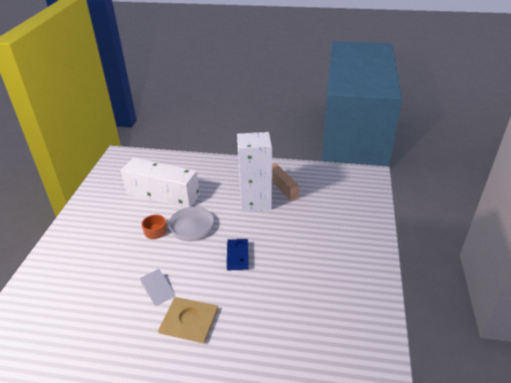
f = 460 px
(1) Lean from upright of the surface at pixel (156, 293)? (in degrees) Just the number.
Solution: 72
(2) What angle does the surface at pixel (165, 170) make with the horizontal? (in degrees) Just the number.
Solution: 0
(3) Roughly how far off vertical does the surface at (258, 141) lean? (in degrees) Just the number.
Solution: 90
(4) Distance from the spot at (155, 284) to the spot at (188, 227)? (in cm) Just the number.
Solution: 17
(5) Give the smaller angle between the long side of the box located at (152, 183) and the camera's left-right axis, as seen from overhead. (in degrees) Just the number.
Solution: 20
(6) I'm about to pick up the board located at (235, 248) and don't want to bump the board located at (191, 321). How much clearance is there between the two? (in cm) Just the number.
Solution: 9
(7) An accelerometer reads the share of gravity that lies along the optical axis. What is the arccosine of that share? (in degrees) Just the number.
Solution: 51
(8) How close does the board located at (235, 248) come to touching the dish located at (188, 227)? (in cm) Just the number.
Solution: 5
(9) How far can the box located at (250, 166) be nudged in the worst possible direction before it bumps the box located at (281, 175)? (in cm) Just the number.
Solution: 3
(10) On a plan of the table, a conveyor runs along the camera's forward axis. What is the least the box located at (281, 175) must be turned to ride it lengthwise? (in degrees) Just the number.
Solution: 27
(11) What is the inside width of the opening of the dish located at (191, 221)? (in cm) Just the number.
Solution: 9
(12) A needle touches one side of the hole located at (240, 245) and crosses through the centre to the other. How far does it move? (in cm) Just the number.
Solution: 2
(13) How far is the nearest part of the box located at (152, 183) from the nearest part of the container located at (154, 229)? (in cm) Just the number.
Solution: 7
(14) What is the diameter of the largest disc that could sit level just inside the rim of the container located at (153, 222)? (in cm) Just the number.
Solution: 5
